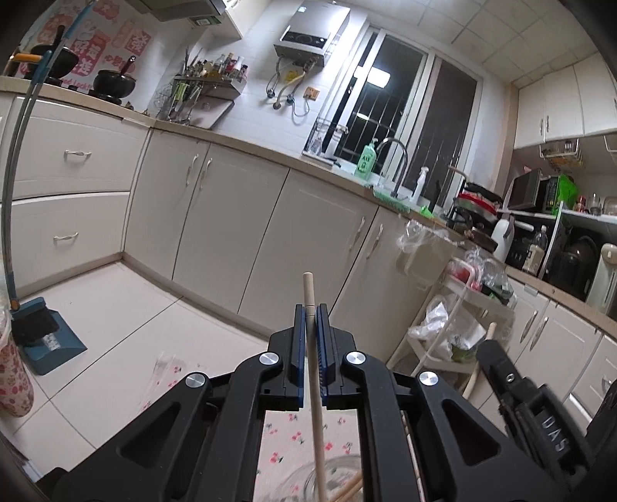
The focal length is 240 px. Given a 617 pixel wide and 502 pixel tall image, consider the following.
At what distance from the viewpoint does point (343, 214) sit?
889 millimetres

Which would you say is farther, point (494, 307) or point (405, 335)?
point (405, 335)

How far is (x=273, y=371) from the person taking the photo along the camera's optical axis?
7.8cm

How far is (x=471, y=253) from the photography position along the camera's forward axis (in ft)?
2.48

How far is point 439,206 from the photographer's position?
1.48m

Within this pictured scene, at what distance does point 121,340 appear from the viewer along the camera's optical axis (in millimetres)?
623

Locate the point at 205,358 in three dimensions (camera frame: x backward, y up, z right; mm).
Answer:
(-776, -404, -384)

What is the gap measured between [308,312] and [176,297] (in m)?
1.12

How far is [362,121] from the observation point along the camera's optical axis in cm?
141.3

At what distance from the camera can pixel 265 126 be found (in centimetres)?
134.7

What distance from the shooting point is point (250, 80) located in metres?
1.27

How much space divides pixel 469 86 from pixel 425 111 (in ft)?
1.94

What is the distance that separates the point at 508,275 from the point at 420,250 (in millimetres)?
599

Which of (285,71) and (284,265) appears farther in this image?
(285,71)

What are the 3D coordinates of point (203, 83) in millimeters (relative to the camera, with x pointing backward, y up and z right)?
(-1155, 1094, -678)

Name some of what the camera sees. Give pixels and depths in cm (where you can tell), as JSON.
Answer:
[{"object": "clear glass jar", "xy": [339, 479]}, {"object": "sink tap", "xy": [403, 161], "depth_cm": 135.1}, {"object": "pale wooden chopstick", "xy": [309, 288]}]

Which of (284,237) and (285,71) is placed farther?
(285,71)

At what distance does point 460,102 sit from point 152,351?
2.41m
